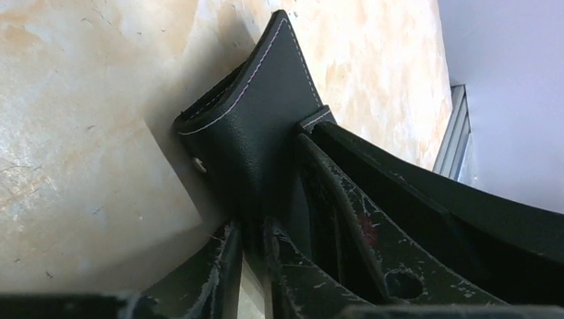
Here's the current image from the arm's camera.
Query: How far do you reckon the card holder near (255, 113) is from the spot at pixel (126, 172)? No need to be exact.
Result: ~2 in
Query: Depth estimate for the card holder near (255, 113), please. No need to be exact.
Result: ~5 in
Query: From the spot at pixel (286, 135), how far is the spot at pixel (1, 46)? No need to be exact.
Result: ~4 in
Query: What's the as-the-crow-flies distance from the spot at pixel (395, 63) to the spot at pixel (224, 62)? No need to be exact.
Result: ~9 in
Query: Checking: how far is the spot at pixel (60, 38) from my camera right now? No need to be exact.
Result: ~4 in
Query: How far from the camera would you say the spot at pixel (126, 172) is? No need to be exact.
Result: ~4 in
